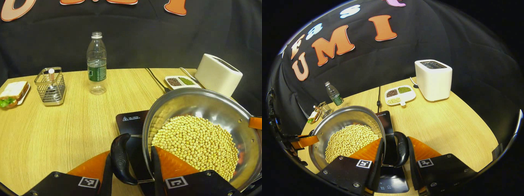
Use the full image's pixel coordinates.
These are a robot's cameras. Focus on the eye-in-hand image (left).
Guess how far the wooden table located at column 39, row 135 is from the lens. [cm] 25.7 cm
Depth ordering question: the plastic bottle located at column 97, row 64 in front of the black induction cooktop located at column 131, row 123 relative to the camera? nope
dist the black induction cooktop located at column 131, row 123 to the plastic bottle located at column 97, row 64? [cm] 22.6 cm
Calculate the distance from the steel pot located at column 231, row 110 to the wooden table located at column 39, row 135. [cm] 49.7 cm
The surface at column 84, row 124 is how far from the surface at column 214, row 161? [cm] 32.5 cm
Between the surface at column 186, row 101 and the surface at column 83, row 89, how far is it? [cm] 35.1 cm
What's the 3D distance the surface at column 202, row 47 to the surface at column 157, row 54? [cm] 36.5 cm
